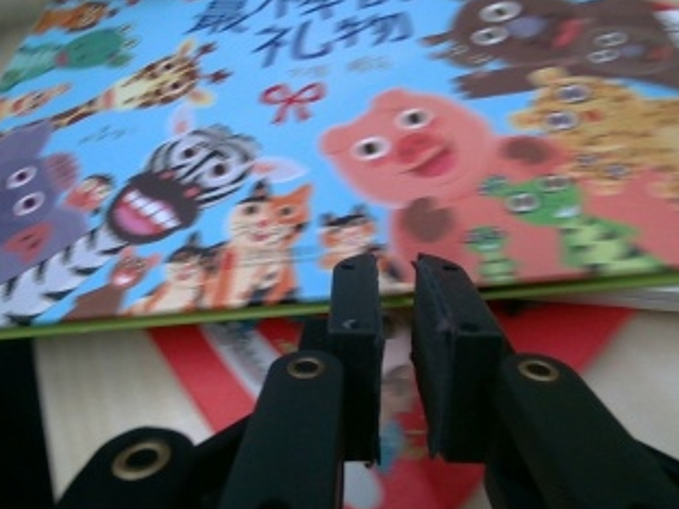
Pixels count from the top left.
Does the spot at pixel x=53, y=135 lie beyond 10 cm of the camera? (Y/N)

Y

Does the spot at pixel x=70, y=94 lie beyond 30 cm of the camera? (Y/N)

N

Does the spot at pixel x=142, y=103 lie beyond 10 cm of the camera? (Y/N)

Y

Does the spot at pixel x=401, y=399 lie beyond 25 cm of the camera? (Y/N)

N

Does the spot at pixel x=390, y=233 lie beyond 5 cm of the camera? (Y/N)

Y

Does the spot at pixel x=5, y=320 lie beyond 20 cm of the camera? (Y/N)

N

